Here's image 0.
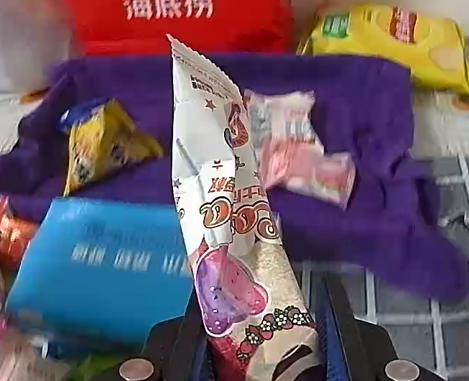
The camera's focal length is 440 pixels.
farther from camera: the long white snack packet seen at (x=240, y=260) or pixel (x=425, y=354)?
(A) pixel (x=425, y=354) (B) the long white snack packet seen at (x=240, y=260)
A
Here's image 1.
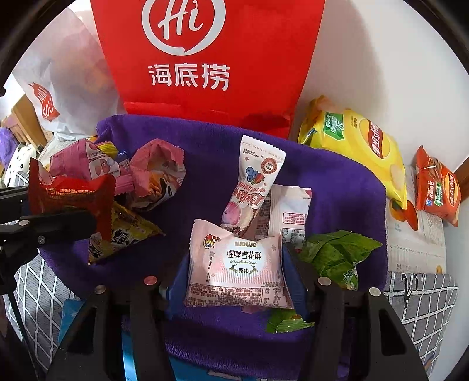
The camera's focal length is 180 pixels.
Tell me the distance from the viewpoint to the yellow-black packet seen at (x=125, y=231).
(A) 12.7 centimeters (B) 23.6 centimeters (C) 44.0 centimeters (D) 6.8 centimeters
A
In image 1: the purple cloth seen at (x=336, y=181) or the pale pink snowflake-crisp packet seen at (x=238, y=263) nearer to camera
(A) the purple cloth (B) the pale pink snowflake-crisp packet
B
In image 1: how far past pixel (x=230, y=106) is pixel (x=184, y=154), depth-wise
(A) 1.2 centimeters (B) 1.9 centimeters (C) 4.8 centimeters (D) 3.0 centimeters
D
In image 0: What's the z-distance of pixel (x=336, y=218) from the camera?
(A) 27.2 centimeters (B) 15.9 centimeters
A
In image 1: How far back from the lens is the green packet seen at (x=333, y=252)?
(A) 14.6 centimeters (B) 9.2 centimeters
B
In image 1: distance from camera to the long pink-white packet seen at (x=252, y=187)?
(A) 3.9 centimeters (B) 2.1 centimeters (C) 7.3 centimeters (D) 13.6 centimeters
D
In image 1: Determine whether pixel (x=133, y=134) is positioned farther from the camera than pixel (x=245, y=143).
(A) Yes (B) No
A
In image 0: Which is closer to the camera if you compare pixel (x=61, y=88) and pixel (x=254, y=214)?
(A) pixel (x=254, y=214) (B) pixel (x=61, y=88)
A
